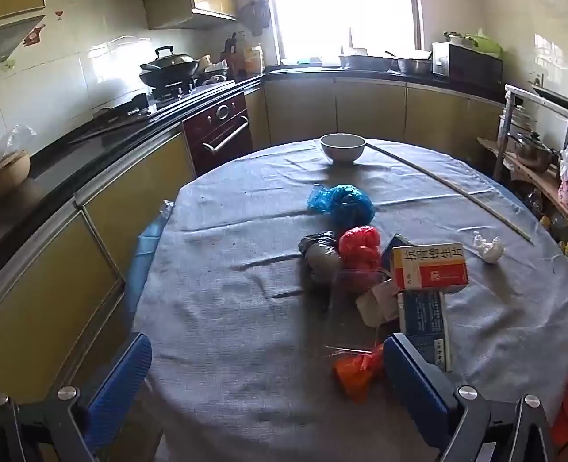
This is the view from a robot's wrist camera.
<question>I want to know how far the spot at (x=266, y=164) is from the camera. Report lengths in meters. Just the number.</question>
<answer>0.688</answer>
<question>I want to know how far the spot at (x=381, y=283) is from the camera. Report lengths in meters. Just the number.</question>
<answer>0.308</answer>
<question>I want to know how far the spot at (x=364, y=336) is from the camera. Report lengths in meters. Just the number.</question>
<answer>0.283</answer>
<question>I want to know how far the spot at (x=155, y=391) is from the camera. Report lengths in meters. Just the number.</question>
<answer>0.238</answer>
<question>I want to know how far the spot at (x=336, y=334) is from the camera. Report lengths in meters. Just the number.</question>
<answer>0.290</answer>
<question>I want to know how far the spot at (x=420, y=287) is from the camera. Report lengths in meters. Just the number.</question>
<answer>0.241</answer>
